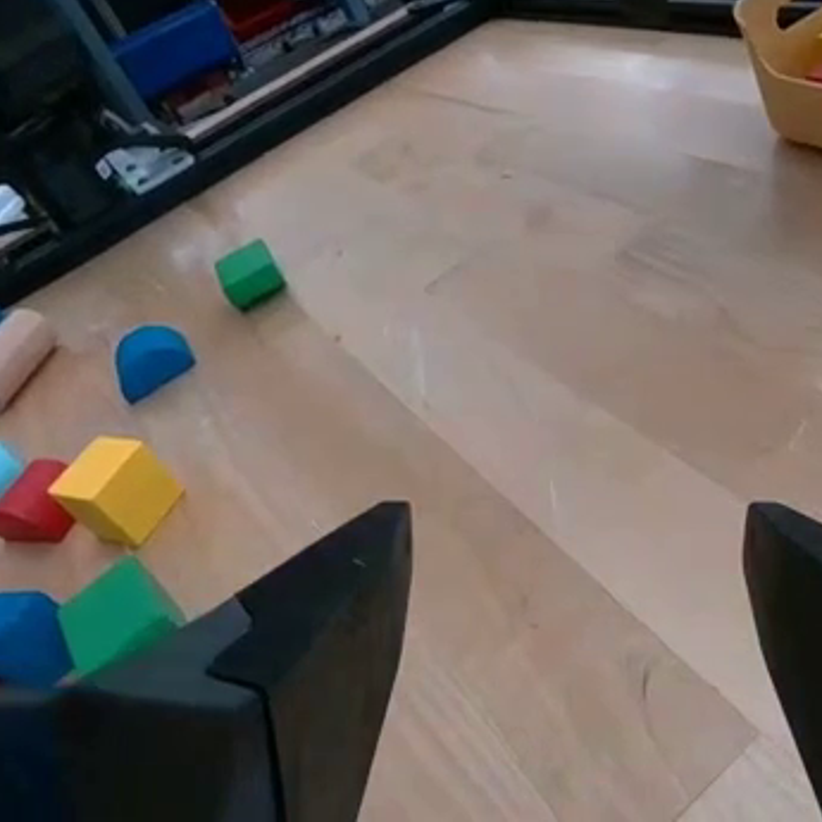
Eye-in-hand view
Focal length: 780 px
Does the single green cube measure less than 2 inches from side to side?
Yes
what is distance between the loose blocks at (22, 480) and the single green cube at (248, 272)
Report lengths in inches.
5.7 inches
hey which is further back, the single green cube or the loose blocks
The single green cube
